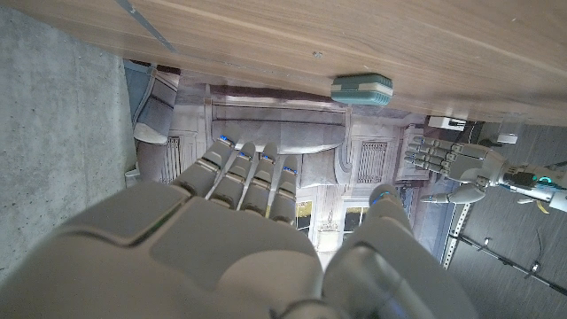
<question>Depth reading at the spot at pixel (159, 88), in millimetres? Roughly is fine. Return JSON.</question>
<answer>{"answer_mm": 654}</answer>
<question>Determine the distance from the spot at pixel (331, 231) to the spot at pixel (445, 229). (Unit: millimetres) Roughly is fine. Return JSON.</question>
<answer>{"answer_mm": 832}</answer>
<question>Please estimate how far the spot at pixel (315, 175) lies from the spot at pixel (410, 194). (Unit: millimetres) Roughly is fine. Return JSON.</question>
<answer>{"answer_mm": 607}</answer>
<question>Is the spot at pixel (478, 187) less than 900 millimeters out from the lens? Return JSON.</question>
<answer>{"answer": true}</answer>
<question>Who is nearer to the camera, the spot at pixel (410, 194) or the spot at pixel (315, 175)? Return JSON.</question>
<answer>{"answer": "spot at pixel (315, 175)"}</answer>
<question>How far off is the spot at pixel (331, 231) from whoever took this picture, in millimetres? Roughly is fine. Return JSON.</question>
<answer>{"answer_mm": 1004}</answer>
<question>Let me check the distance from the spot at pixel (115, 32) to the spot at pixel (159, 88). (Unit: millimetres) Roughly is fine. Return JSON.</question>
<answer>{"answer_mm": 309}</answer>
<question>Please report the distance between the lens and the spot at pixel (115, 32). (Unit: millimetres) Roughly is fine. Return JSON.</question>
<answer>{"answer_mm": 364}</answer>
